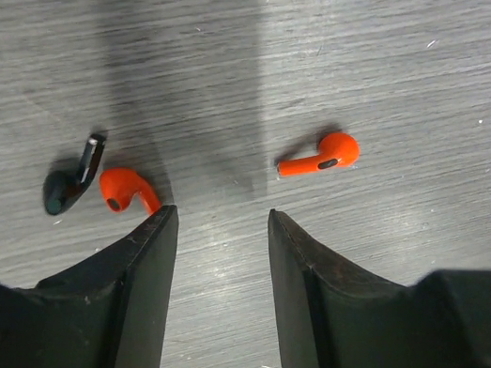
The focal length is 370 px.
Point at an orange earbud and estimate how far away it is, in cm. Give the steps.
Location: (125, 191)
Endpoints: (99, 188), (156, 193)
Span in the image = √((156 − 99)² + (193 − 188)²) = 57 px
Actual span ≈ 2.2 cm
Depth = focal length × actual span / span in the image = 370 × 2.2 / 57 = 14.3 cm
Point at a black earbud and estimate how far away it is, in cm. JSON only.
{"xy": [71, 185], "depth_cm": 13.0}
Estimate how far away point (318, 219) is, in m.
0.18
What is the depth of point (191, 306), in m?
0.20
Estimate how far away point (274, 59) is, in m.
0.13
